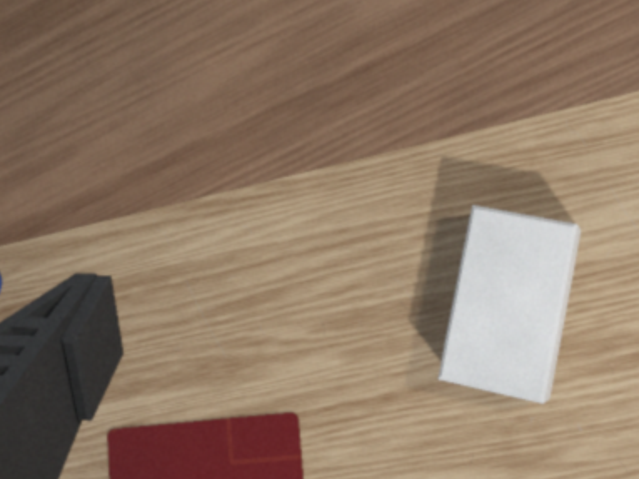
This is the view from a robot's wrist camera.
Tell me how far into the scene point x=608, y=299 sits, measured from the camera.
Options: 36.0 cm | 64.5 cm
36.0 cm
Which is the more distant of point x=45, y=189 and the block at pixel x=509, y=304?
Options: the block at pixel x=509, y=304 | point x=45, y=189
point x=45, y=189
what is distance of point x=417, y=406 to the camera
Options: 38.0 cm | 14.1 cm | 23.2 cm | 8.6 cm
38.0 cm
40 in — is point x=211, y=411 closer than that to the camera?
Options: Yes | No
Yes
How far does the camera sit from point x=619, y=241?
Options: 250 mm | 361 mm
361 mm
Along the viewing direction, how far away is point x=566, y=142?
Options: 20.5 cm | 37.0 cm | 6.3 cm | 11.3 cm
37.0 cm
